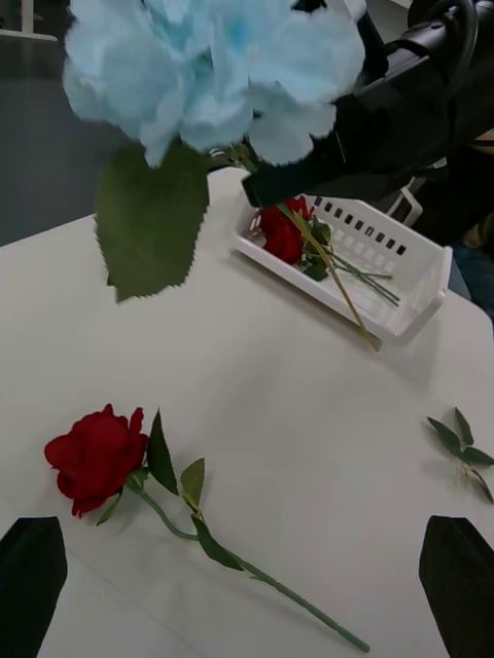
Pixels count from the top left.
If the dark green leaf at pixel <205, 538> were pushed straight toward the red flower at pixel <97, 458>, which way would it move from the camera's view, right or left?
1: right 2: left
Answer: 2: left
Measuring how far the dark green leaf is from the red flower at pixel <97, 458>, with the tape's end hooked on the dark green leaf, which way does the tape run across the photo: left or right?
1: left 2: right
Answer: 1: left
